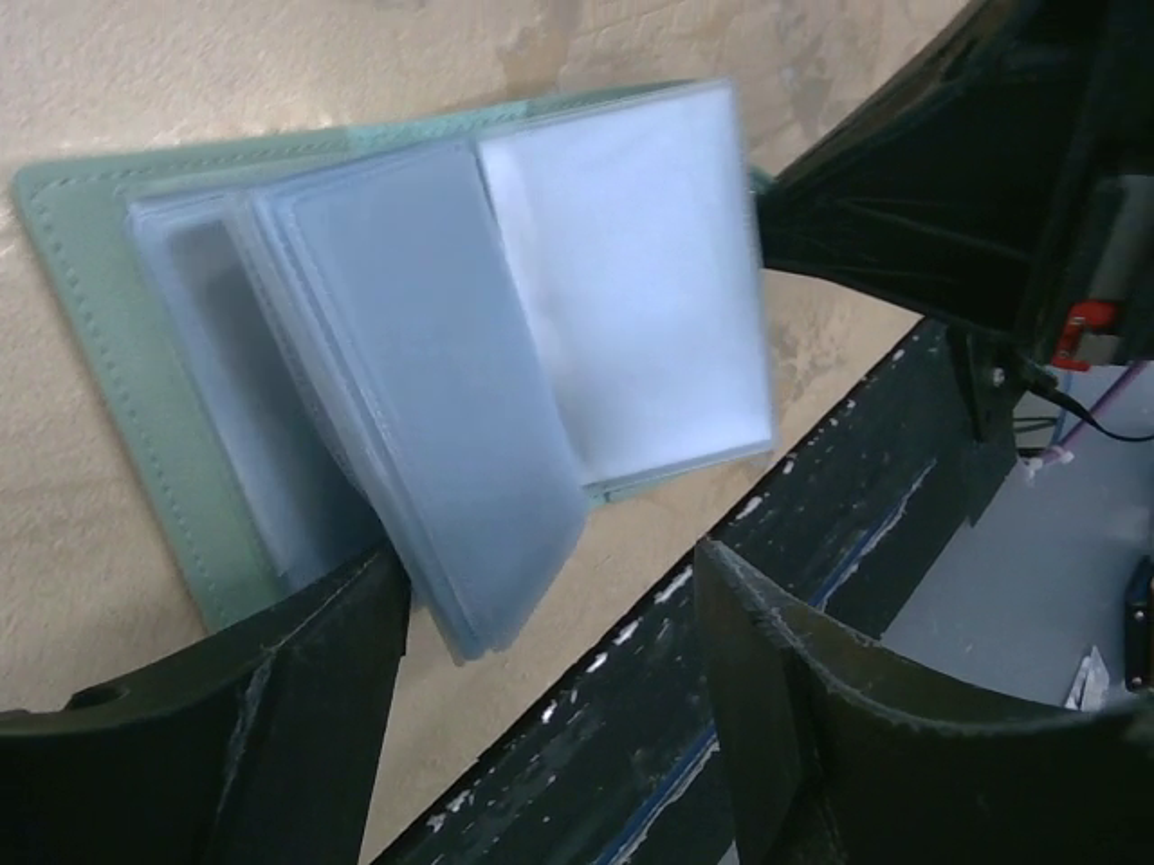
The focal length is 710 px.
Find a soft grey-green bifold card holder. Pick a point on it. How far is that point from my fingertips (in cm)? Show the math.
Where the fingertips would meet: pixel (549, 554), depth ≈ 14.8 cm
Soft grey-green bifold card holder: pixel (439, 334), depth ≈ 13.6 cm
Ahead = object depth - fingertip depth = 13.6 - 14.8 = -1.2 cm
Right of the fingertips ≈ -2.1 cm
Down from the fingertips ≈ -4.5 cm
Straight-line distance = sqrt(ahead^2 + right^2 + down^2) = sqrt((-1.2)^2 + (-2.1)^2 + (-4.5)^2) = 5.1 cm
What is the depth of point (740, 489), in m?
0.250
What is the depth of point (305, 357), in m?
0.115
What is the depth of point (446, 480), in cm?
13.7
